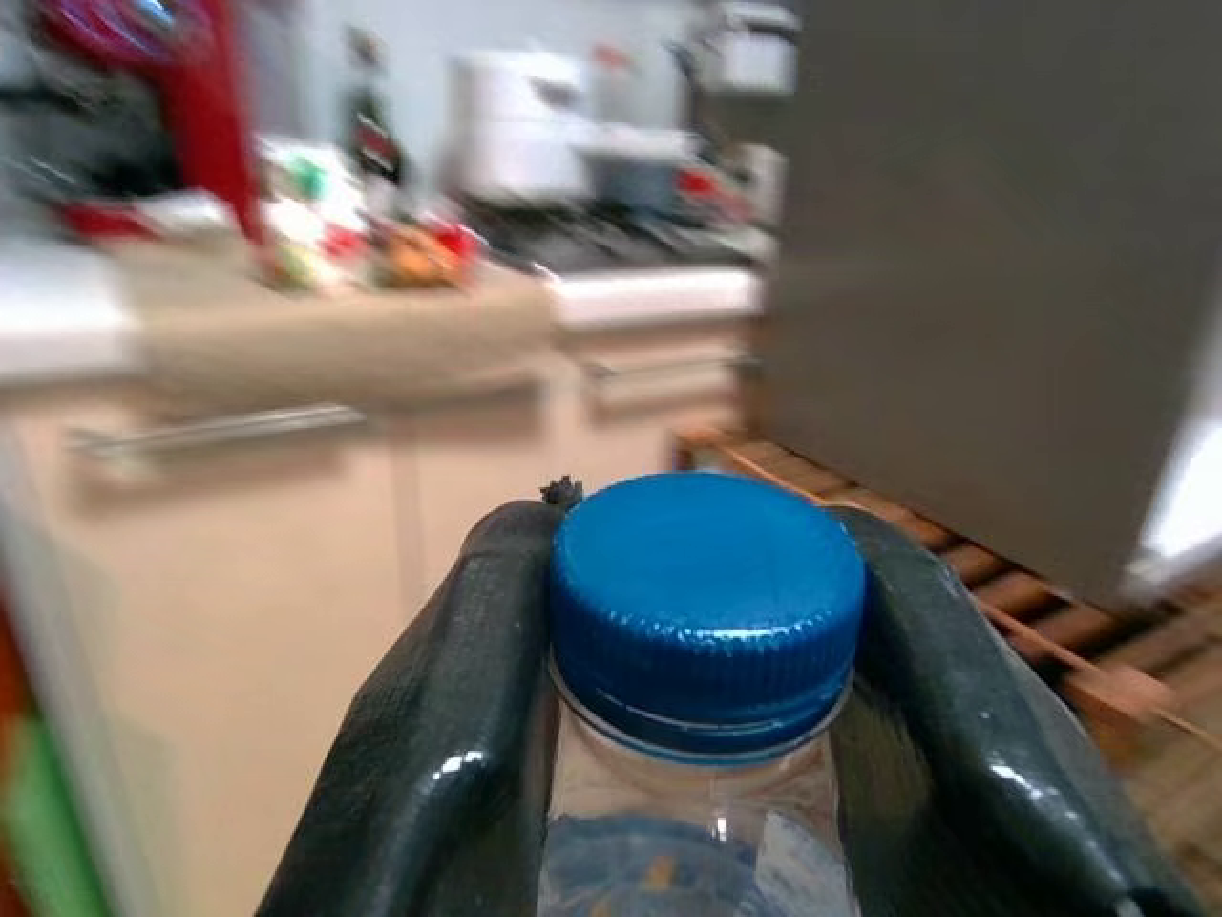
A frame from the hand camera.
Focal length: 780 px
Express, in the camera's frame, the shift needed to bring the red appliance at (180, 42) to the location of the blue cap at (711, 591): left/right, up/down, forward/back.
Answer:
459 millimetres right; 438 millimetres down; 736 millimetres back
Is the blue cap at (711, 591) narrow enough to fit between the fingers when they open to 40 millimetres?
Answer:
yes
